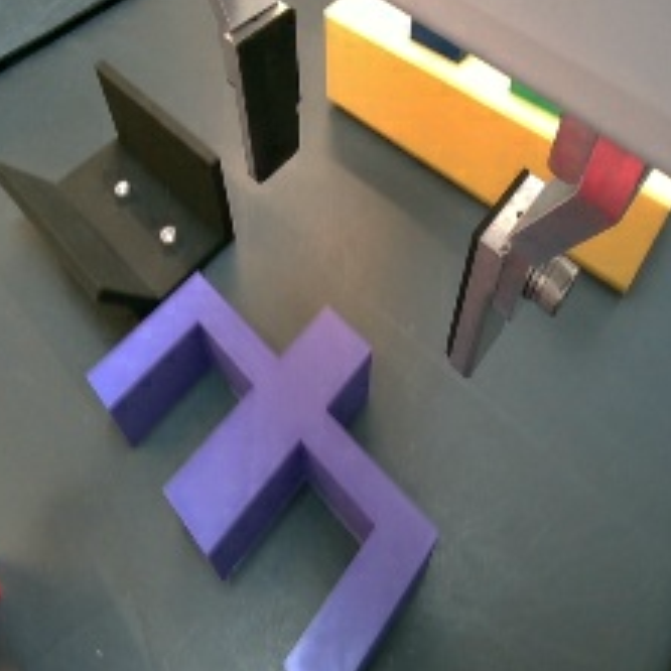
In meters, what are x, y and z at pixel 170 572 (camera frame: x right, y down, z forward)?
(-0.074, 0.080, 0.209)

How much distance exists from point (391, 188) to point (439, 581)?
19.3 centimetres

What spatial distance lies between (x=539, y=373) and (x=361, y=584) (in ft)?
0.447

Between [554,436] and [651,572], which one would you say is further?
[554,436]

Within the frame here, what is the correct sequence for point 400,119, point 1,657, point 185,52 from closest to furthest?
point 1,657 < point 400,119 < point 185,52

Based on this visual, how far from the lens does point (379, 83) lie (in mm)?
319

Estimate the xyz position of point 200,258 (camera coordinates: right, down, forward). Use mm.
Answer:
(-81, -35, 285)

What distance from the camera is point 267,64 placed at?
0.164m

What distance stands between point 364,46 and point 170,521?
0.816ft

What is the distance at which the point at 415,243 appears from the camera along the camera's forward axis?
11.64 inches

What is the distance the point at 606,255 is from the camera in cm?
26.6

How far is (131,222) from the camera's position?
30.1cm

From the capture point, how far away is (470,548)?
21.1 centimetres

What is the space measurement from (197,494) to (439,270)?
170 mm

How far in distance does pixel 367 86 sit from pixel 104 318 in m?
0.206

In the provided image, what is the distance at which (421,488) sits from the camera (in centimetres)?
22.4

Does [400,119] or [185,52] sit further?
[185,52]

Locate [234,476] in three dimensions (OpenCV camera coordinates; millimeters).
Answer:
(-42, 44, 197)

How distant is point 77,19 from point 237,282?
0.294m

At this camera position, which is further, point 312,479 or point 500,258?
point 312,479

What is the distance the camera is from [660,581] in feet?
0.664

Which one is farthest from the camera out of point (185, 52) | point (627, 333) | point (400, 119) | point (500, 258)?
point (185, 52)

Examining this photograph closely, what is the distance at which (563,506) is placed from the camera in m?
0.219
